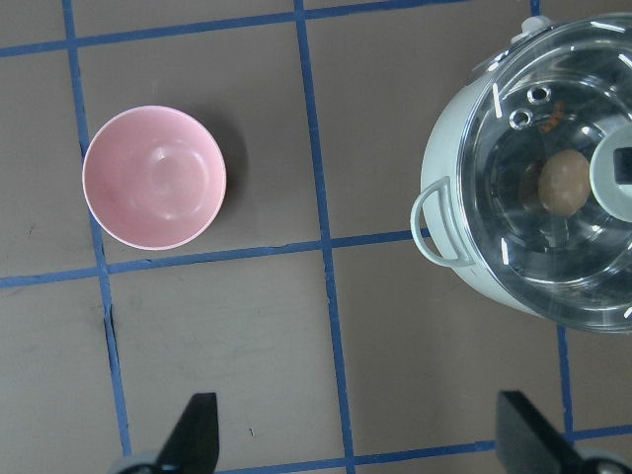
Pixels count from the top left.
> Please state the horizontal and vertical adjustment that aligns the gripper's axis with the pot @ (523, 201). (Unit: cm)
Right by 17.0 cm, then up by 6.4 cm.
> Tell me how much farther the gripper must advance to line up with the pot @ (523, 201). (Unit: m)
0.252 m.
